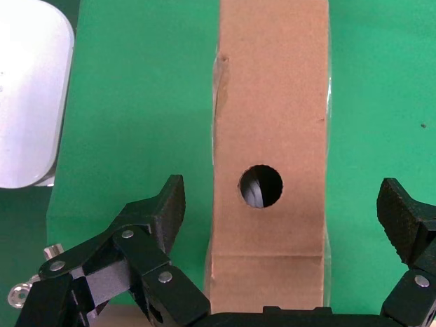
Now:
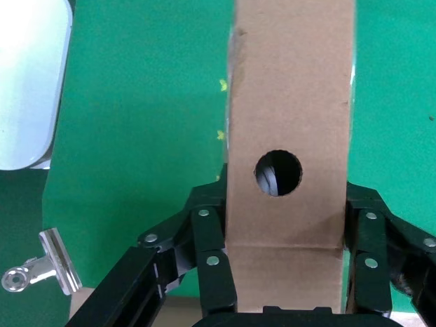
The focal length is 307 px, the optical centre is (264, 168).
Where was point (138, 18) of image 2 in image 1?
[136, 39]
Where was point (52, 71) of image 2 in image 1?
[55, 91]
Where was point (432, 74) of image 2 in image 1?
[422, 82]
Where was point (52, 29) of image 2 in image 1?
[54, 52]
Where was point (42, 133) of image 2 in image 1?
[46, 151]
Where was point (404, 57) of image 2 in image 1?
[393, 67]
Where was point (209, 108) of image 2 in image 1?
[206, 122]
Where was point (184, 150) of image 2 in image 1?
[183, 164]
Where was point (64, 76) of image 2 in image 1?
[67, 95]
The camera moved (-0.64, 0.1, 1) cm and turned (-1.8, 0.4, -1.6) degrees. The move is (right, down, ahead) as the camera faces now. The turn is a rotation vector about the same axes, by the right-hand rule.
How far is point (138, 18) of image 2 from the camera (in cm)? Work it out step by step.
Same point in image 1: (136, 39)
Lens distortion: small
Corrected for the turn = (136, 39) rotated by (1.8, -0.4, 1.6) degrees = (136, 23)
Shift in y = 23 - 18 = 5 px, too small to triangulate
Depth ≈ 36.7 cm
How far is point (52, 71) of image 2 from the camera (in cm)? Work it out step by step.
Same point in image 1: (55, 91)
Lens distortion: small
Corrected for the turn = (55, 91) rotated by (1.8, -0.4, 1.6) degrees = (52, 74)
Shift in y = 74 - 71 = 3 px, too small to triangulate
Depth ≈ 36.7 cm
